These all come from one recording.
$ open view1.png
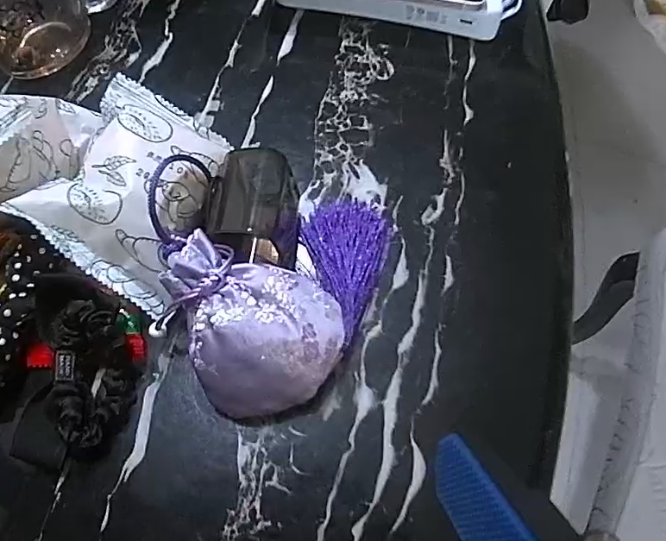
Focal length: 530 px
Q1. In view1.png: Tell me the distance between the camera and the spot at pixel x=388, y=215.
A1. Roughly 0.266 metres.

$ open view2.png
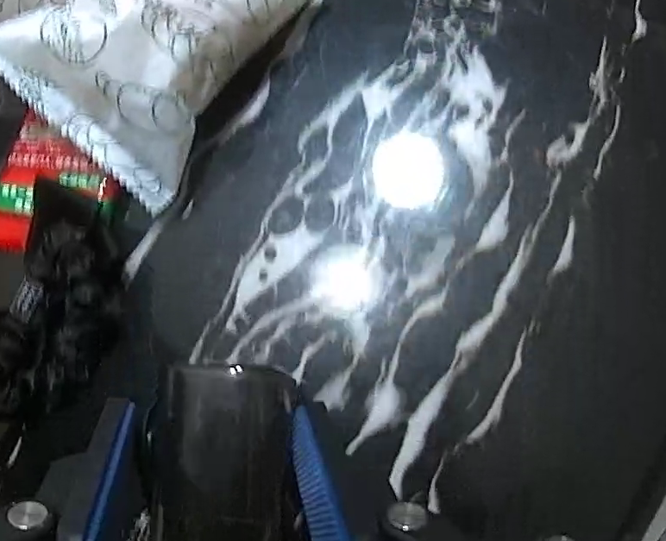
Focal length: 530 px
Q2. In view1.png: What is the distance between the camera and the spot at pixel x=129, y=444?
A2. Roughly 0.213 metres.

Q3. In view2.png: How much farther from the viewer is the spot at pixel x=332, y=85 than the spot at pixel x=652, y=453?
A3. Roughly 0.041 metres.

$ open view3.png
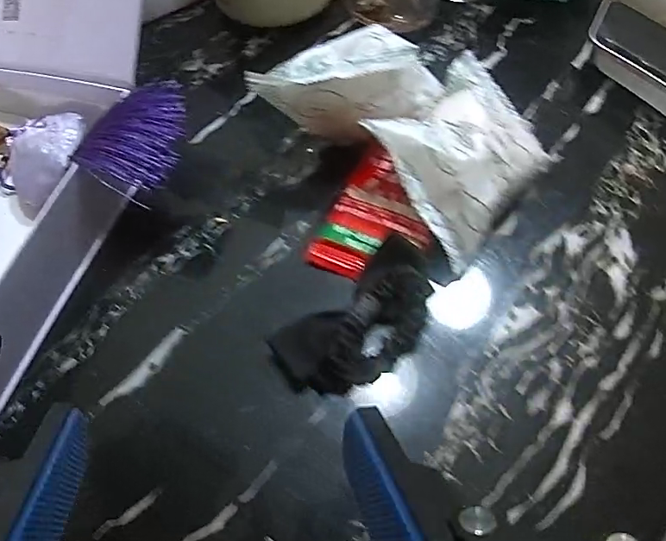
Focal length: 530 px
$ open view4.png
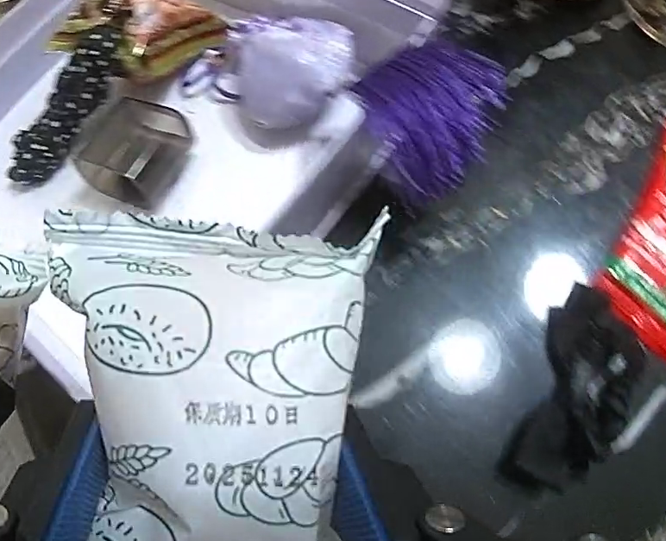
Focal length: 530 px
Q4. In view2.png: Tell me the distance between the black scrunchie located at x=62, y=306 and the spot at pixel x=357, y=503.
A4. Roughly 0.118 metres.

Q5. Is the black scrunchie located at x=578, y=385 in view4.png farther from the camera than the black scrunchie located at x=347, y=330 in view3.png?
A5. No.

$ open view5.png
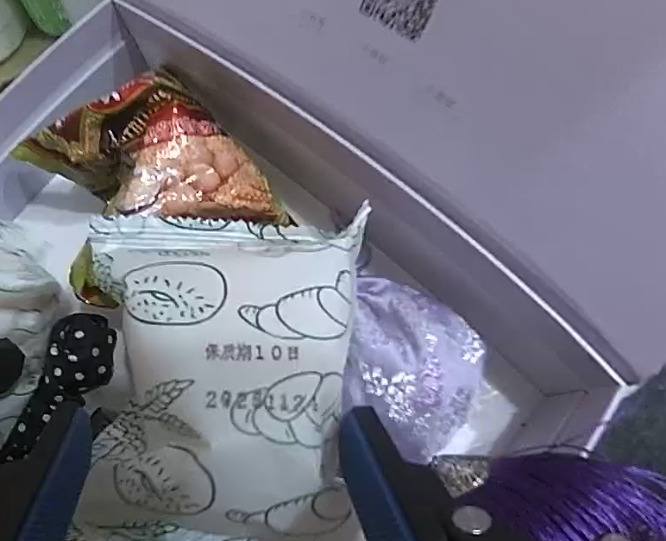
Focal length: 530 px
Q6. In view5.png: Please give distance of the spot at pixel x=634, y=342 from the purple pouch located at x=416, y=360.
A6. Roughly 0.063 metres.

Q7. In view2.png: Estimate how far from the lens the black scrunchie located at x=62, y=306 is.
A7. Roughly 0.153 metres.

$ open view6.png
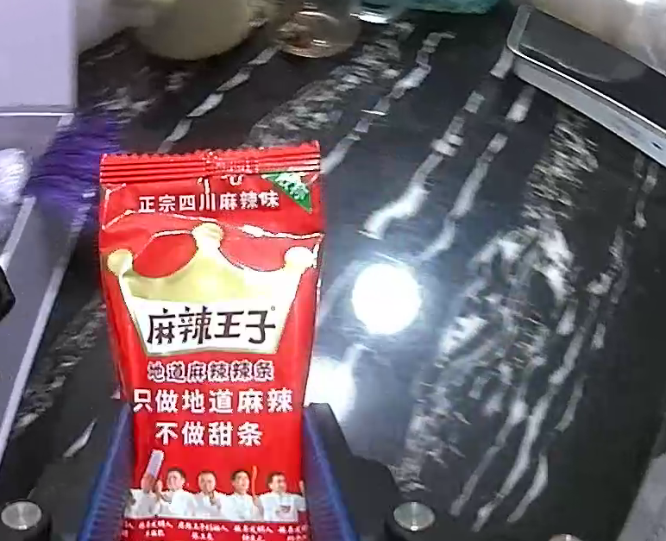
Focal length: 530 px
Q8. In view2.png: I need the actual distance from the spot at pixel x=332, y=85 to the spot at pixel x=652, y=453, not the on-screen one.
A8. Roughly 0.159 metres.

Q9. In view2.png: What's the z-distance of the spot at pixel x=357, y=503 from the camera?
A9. Roughly 0.083 metres.

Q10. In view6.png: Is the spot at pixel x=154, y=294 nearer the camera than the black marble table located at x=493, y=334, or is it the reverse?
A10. The spot at pixel x=154, y=294.

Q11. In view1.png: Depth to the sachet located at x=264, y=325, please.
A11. Roughly 0.198 metres.

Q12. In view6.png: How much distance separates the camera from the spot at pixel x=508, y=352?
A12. Roughly 0.284 metres.

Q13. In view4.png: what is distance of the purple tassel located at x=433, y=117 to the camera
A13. Roughly 0.199 metres.

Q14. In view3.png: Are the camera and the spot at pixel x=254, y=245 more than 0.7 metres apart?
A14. No.

